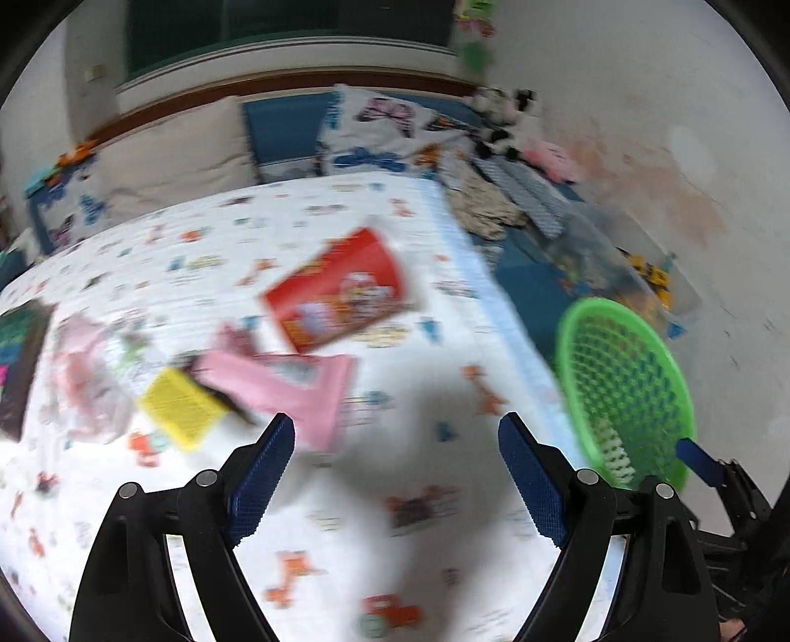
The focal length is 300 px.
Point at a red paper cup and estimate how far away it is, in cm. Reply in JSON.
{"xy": [340, 296], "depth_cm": 21.9}
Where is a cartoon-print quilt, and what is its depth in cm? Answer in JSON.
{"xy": [419, 518], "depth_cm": 18.3}
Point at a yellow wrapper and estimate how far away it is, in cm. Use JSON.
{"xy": [180, 408], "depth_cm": 15.3}
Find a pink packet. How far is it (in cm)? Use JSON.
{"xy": [287, 384], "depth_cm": 19.9}
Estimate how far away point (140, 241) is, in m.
0.321
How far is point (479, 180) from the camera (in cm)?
97.8
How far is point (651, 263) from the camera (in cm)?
67.5
